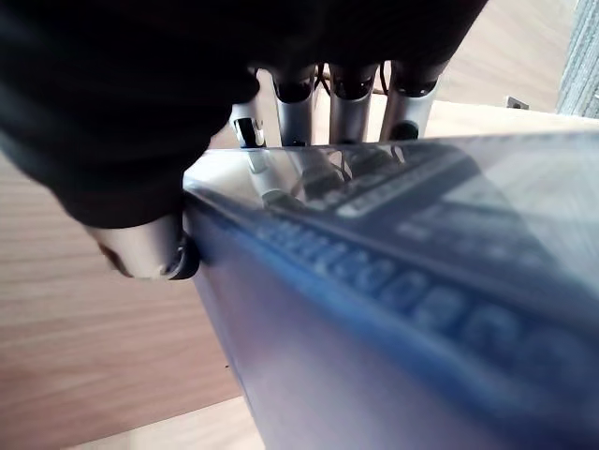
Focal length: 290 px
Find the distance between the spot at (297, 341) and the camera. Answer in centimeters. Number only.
7.0
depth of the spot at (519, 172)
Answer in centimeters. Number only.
6.7
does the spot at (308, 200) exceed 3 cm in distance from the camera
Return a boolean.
true
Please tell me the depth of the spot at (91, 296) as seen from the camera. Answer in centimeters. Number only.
27.0
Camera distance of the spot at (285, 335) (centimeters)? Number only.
7.4
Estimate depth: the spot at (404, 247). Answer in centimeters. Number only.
5.3
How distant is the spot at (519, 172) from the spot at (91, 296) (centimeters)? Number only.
31.4
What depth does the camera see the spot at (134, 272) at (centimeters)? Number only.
9.3
